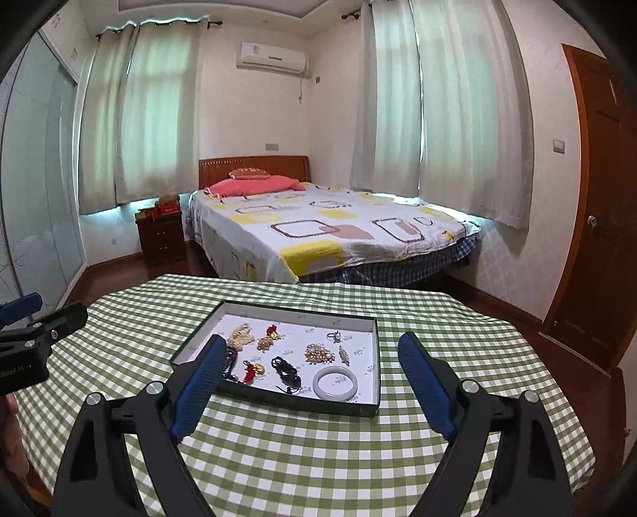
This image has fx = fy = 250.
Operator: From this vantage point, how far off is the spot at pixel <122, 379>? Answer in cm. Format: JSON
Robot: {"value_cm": 31.1}
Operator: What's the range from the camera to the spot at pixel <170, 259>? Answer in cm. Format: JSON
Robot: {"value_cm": 208.0}
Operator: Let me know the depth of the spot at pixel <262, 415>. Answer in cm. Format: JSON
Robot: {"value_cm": 29.8}
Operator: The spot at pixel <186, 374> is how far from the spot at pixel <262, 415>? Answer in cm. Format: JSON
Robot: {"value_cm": 27.2}
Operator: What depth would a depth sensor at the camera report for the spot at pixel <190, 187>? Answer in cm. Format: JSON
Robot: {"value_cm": 216.9}
